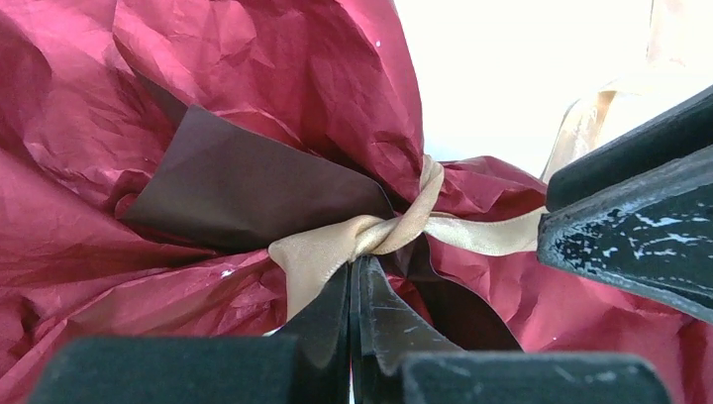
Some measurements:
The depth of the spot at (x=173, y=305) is 0.136 metres.
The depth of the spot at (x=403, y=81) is 0.140 metres.
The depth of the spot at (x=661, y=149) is 0.106 metres.
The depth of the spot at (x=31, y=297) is 0.140 metres.
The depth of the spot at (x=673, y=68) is 0.292 metres.
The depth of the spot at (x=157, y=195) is 0.123 metres.
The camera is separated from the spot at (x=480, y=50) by 0.253 metres.
